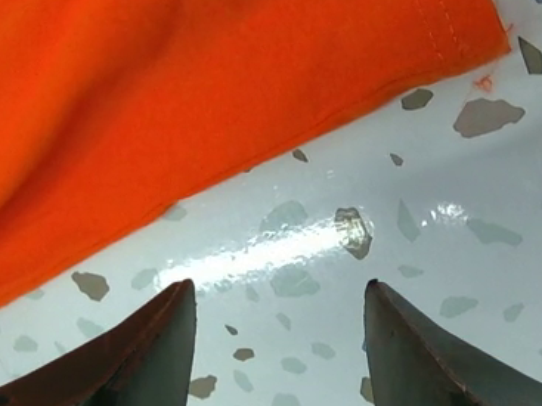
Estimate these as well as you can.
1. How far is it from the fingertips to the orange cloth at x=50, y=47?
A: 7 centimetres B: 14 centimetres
B
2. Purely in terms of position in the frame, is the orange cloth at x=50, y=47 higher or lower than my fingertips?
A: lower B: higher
B
